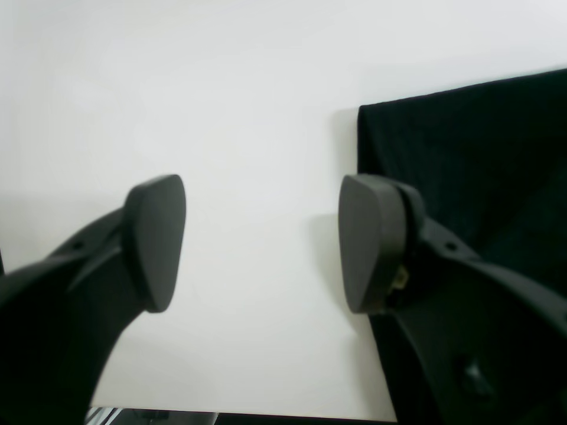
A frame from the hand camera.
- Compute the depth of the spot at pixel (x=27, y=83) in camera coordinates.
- 28.2 cm
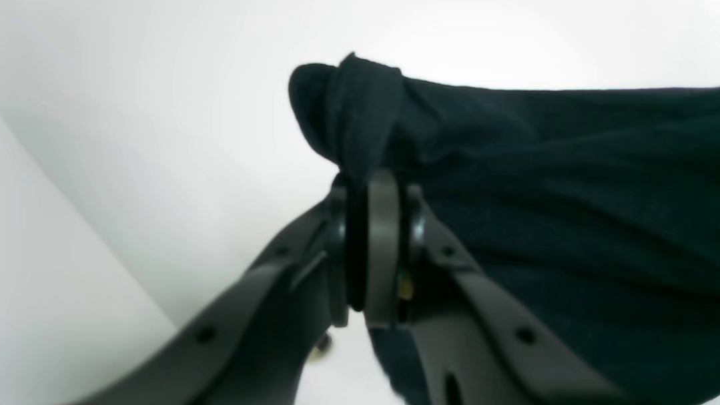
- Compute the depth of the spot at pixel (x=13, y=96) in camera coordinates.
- 52.1 cm
